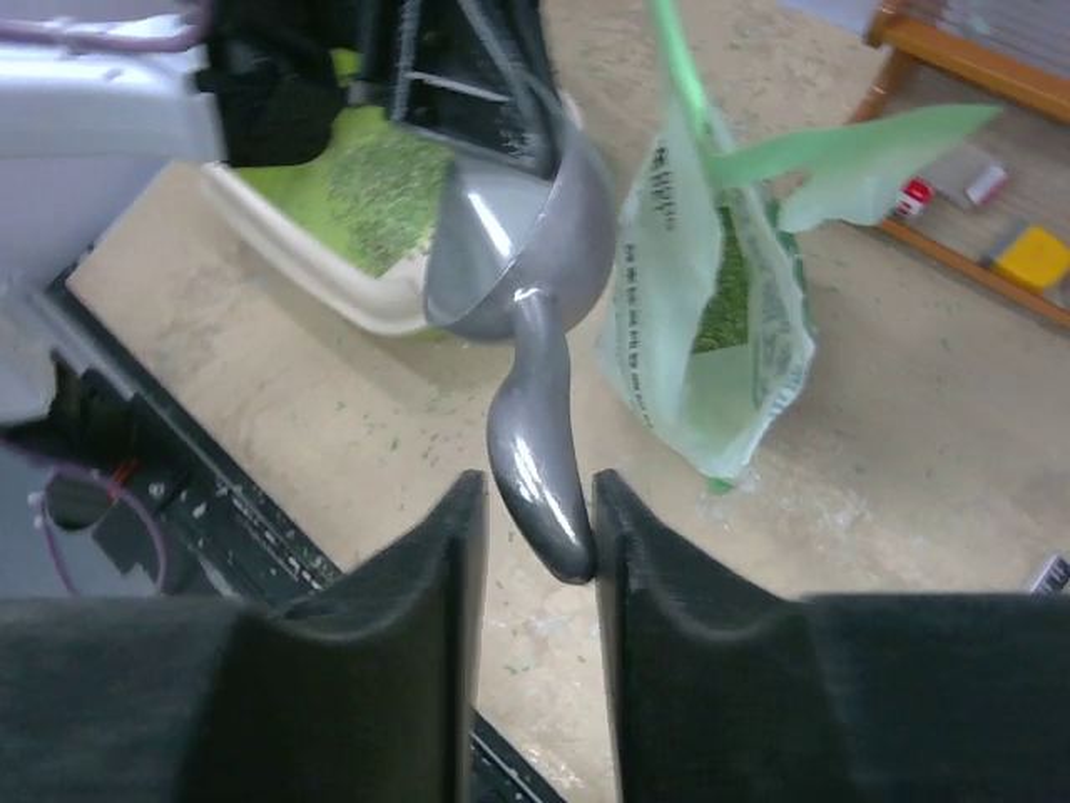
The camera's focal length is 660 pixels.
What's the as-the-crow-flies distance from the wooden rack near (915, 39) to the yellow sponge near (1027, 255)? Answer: Around 19.8 cm
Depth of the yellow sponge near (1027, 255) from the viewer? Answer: Around 51.1 cm
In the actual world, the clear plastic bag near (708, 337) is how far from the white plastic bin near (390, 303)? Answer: Around 25.9 cm
